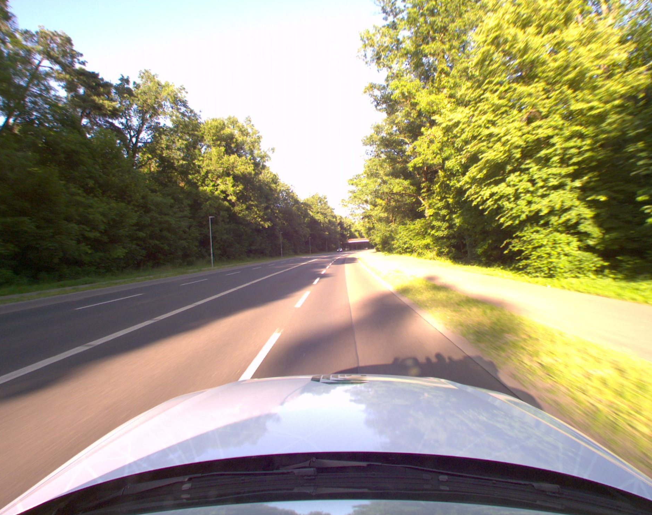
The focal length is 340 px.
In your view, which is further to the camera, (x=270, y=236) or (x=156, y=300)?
(x=270, y=236)

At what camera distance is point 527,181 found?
13079 millimetres

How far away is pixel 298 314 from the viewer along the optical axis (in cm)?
792

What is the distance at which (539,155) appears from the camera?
11.5 metres

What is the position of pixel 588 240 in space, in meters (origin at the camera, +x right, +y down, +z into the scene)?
(9.08, -0.56, 11.44)

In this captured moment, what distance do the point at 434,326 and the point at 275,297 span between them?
5626 mm

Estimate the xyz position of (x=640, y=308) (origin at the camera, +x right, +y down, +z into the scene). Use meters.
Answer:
(6.76, 1.08, 7.15)

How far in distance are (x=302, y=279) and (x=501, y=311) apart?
11.0 meters

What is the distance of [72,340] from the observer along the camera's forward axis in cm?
611

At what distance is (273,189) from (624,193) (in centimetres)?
7365

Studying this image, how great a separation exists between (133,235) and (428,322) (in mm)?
25426

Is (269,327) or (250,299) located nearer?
(269,327)

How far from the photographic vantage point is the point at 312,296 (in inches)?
435

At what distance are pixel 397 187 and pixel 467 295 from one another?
27383 millimetres

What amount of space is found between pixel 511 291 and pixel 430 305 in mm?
3551

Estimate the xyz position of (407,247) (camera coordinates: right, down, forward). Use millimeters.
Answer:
(11400, -1444, 46744)

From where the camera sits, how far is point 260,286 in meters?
14.4

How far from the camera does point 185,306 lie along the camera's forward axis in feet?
31.4

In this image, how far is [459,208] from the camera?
2470cm

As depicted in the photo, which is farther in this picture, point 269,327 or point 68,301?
point 68,301

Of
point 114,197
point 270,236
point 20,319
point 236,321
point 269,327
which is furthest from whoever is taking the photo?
point 270,236

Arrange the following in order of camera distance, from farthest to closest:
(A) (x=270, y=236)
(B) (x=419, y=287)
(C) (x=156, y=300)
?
(A) (x=270, y=236) > (B) (x=419, y=287) > (C) (x=156, y=300)

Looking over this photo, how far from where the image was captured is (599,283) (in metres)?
10.00
